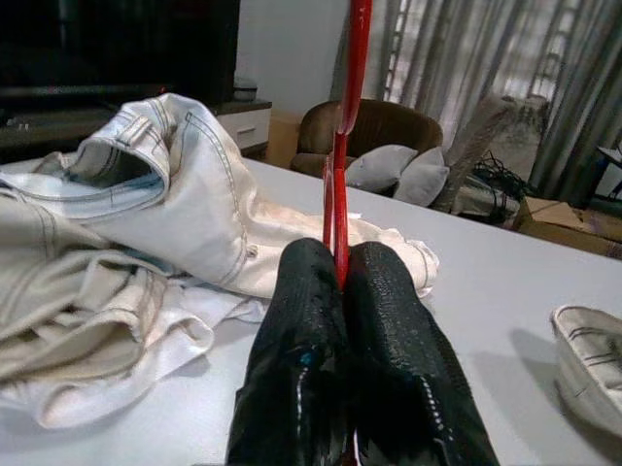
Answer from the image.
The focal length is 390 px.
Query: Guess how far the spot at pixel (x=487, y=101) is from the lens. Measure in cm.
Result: Looks like 132.6 cm.
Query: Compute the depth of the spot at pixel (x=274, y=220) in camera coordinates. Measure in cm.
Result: Somewhere near 38.4 cm.
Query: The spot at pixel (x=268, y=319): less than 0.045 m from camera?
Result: no
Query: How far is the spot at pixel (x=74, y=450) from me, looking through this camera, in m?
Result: It's 0.224 m away.
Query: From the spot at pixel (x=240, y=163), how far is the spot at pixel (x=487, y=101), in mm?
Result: That's roughly 1241 mm.
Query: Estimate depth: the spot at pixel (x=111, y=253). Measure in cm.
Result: Approximately 30.4 cm.
